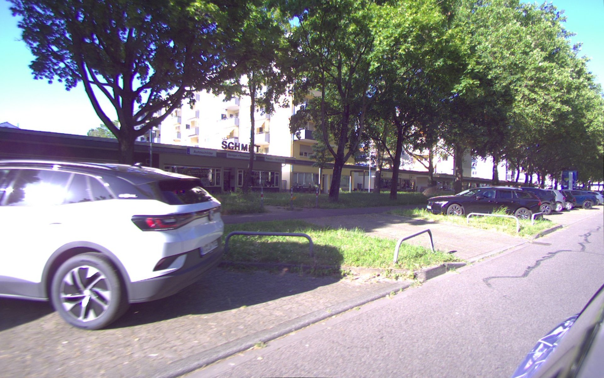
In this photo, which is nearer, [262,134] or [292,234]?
[292,234]

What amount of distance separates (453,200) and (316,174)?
2662 cm

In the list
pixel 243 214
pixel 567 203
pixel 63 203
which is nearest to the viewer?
pixel 63 203

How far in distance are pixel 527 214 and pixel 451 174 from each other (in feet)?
162

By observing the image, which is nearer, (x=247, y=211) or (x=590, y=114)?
(x=247, y=211)

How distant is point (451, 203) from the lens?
13677 mm

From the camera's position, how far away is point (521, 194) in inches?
535

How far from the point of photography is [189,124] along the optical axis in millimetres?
55830

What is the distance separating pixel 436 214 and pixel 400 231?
214 inches

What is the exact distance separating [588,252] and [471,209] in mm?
6257

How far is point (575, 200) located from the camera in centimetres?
2304

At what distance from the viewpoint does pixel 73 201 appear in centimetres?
324

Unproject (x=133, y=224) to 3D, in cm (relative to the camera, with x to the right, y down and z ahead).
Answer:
(-161, 36, 305)

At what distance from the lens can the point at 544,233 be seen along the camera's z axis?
10188mm

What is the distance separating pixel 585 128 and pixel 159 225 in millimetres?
44405

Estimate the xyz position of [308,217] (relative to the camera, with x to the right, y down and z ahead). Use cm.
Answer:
(36, 107, 1071)

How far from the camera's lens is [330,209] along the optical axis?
531 inches

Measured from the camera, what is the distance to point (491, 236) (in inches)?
362

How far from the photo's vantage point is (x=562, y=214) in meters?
17.9

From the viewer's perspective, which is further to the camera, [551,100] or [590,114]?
[590,114]

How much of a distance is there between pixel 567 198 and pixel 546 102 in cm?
1098

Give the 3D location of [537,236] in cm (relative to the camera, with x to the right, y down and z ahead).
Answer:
(745, 153, 971)

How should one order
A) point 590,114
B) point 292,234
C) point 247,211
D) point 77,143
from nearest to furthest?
point 292,234 < point 247,211 < point 77,143 < point 590,114
